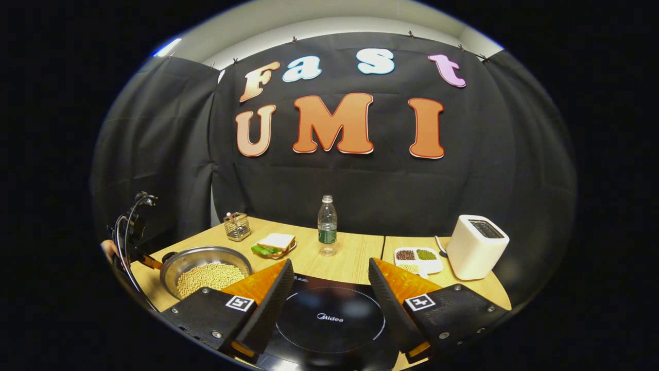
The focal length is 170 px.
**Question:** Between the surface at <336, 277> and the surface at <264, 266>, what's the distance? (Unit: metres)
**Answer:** 0.237m

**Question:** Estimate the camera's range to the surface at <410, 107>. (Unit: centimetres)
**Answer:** 54.7cm

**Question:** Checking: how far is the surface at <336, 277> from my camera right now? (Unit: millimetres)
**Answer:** 404mm

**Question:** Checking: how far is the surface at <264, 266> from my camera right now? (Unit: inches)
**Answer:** 17.7in

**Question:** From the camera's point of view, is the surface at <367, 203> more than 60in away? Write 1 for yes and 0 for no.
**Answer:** 0

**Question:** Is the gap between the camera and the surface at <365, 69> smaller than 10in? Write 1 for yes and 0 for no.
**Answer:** 0

